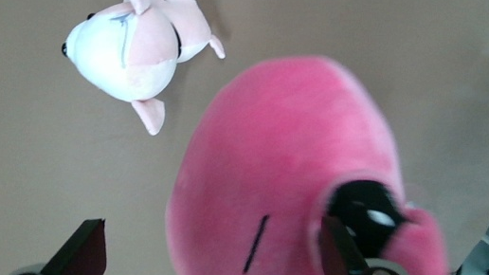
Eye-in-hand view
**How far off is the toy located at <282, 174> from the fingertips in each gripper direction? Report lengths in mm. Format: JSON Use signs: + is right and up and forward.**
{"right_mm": 30, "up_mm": 24, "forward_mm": -3}

